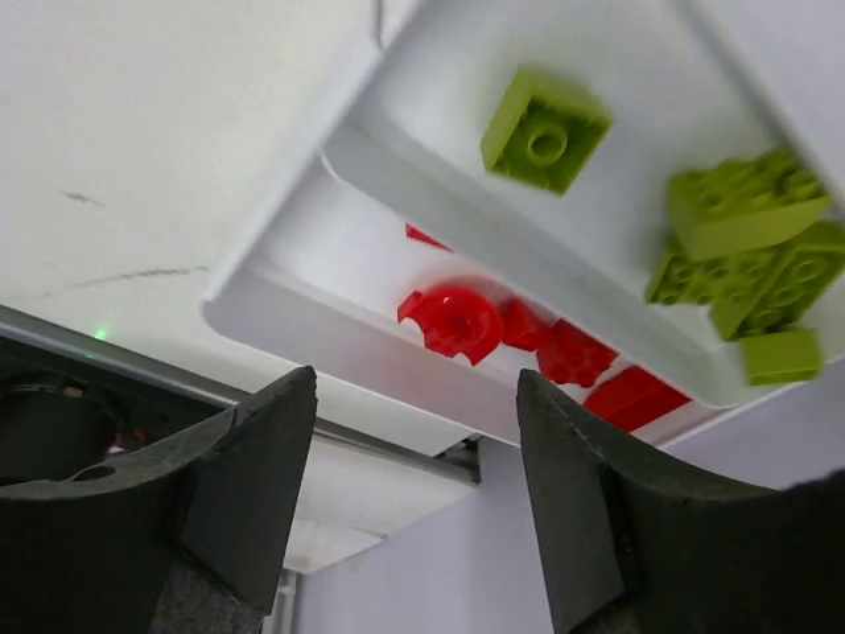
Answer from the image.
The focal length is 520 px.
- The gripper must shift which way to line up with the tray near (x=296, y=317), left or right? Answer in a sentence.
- Relative to the end effector, the tray near (x=296, y=317) falls on the left.
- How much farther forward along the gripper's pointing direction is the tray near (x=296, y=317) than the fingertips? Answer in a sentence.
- The gripper's remaining advance to be level with the tray near (x=296, y=317) is 72 millimetres.
